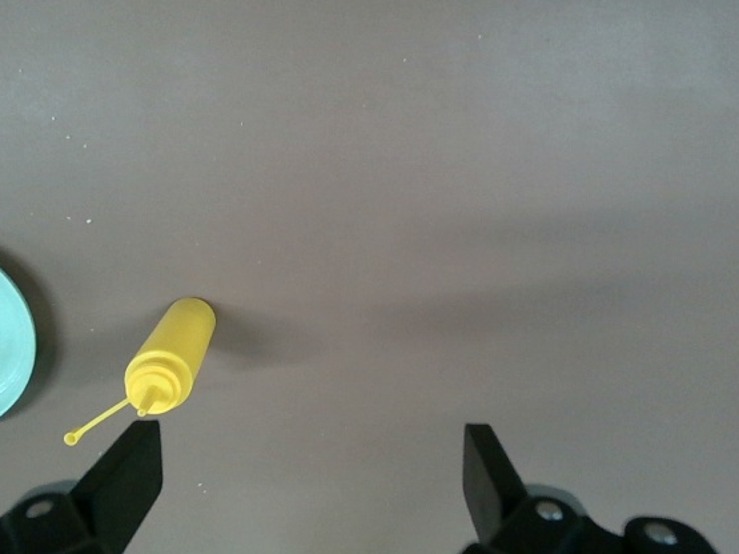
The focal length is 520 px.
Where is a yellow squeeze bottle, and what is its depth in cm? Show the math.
Location: (164, 368)
Opposite edges: (128, 366), (175, 405)
Apparent size = sqrt((175 - 128)^2 + (405 - 366)^2) = 61 px
True size ≈ 4.5 cm
Depth = focal length * true size / apparent size = 520 * 4.5 / 61 = 38.4 cm
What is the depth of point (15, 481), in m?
0.526
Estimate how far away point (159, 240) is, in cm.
48.8
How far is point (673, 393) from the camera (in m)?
0.567
